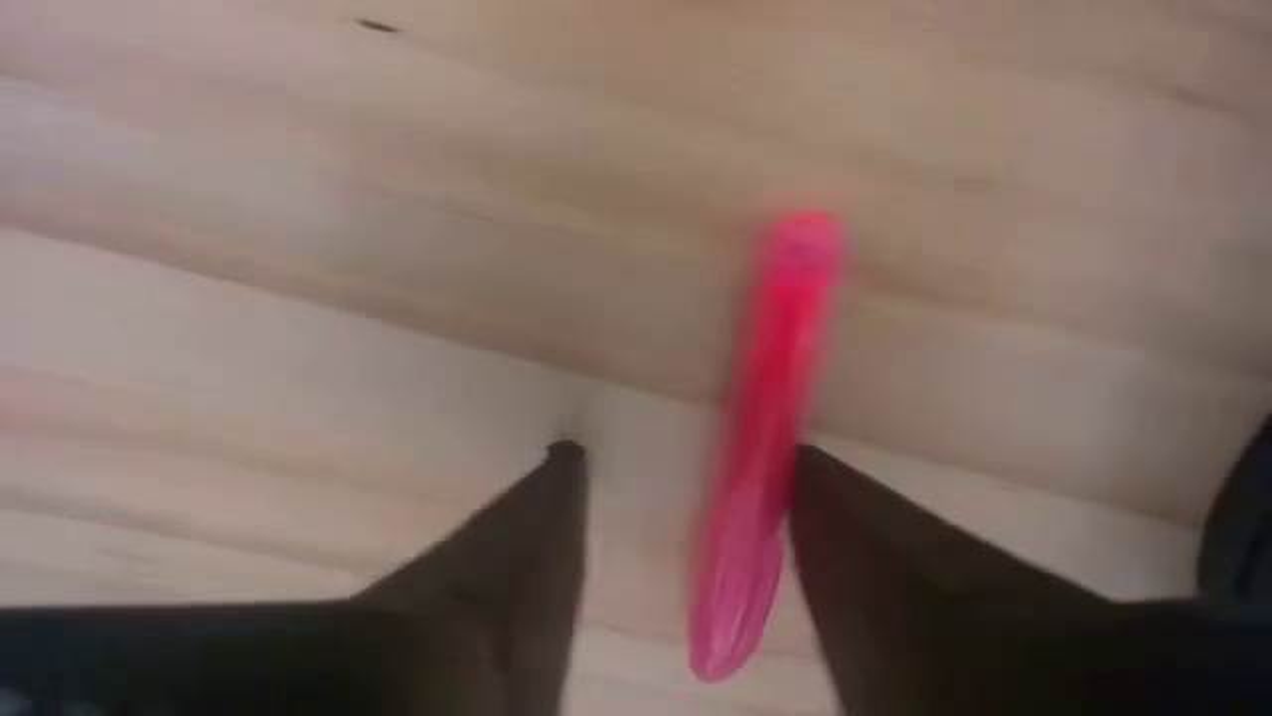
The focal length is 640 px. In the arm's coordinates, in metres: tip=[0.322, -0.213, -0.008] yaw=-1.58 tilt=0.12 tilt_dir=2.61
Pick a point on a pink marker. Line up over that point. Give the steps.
Pink marker: at (766, 438)
Where the gripper would land: (691, 470)
Error right in the picture ≈ 0.011 m
Error up in the picture ≈ 0.009 m
Picture right, in the arm's axes = (cos(yaw), sin(yaw)) = (cos(-1.58), sin(-1.58)) = (-0.009, -1.000)
Picture up, in the arm's axes = (-sin(yaw), cos(yaw)) = (1.000, -0.009)
Move = error right × picture right + error up × picture up = 0.011 × (-0.009, -1.000) + 0.009 × (1.000, -0.009) = (0.009, -0.011) m
New position = tip + move = (0.322, -0.213) + (0.009, -0.011) = (0.331, -0.224) m
Distance to move = √(0.009² + (-0.011)²) = 0.014 m
Lined up before moving (within 0.02 m)? 0.014 < 0.02, so yes
